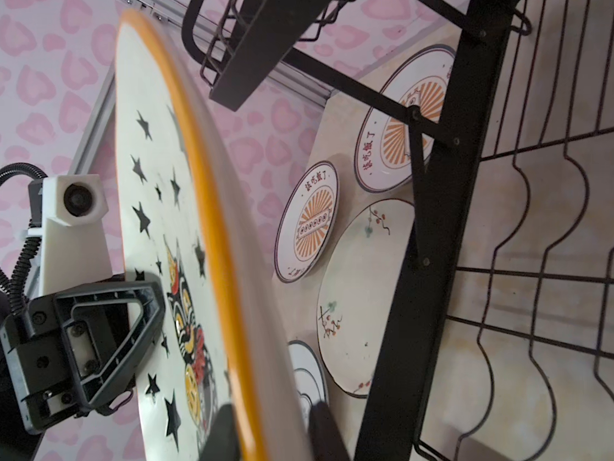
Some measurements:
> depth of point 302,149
82.4 centimetres
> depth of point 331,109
72.5 centimetres
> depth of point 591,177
26.4 centimetres
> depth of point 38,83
60.3 centimetres
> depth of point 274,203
80.1 centimetres
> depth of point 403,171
44.7 centimetres
